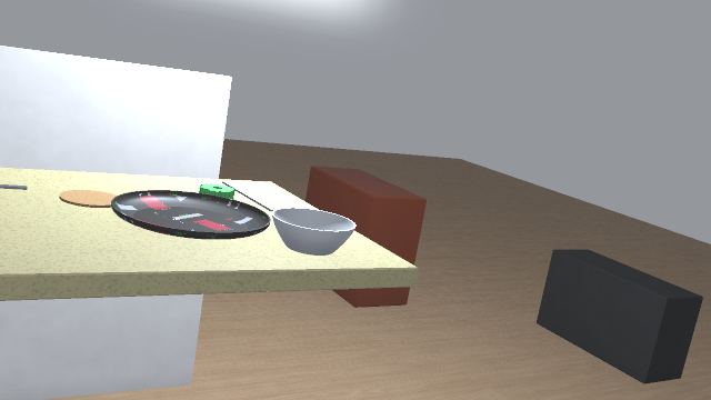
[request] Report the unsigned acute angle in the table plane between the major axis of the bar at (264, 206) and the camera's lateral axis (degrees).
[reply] 56
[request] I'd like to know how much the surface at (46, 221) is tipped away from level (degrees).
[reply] 0
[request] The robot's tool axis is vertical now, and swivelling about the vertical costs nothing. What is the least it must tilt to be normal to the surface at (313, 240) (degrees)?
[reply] 61
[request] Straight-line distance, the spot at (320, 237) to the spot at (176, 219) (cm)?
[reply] 23
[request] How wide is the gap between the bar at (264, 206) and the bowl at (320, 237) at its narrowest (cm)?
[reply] 14
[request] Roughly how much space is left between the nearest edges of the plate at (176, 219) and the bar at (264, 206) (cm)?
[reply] 7
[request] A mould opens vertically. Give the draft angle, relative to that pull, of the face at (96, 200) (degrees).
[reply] 89
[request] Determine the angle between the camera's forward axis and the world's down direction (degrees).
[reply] 78
